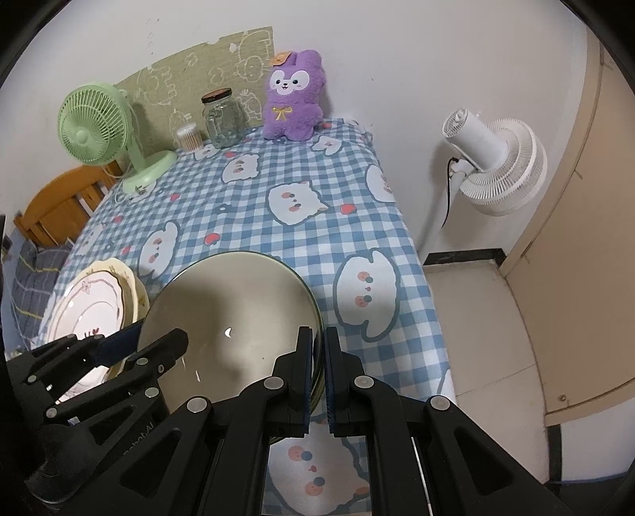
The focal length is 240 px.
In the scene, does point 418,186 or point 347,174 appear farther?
point 418,186

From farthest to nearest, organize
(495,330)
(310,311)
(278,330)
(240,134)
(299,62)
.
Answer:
(495,330) > (240,134) > (299,62) > (278,330) > (310,311)

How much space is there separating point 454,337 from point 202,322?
1.049m

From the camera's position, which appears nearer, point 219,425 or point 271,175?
point 219,425

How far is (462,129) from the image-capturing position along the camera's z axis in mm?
390

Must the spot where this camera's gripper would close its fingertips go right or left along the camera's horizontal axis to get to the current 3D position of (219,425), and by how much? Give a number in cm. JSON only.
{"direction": "left", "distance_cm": 3.2}

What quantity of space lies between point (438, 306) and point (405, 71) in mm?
940

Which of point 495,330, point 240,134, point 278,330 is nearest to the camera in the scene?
point 278,330

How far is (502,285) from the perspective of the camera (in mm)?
1015

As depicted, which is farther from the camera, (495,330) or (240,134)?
(495,330)

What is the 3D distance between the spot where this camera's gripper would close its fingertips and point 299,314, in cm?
2.0

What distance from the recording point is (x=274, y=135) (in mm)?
478

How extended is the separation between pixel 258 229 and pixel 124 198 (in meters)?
0.429

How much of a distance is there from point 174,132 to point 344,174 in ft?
1.677

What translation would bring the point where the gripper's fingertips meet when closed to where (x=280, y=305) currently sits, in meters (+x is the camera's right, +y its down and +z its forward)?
(-0.024, -0.015, 0.028)

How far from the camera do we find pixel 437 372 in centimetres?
19.6

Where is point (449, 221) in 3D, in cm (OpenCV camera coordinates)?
(56.1, -21.4, 89.9)

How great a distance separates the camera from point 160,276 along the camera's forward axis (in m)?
0.290

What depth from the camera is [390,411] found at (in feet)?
0.208

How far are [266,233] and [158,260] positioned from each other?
0.171 metres

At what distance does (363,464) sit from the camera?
0.156 meters

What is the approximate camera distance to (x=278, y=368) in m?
0.092

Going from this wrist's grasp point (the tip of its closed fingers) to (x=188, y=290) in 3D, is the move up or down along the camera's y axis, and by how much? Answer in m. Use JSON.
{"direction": "up", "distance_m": 0.023}

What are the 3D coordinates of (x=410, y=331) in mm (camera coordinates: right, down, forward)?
(94, 57, 223)

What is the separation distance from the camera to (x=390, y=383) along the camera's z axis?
197mm

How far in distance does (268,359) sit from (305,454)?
9.5cm

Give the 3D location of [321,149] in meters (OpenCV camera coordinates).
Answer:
(0.011, -0.239, 0.429)
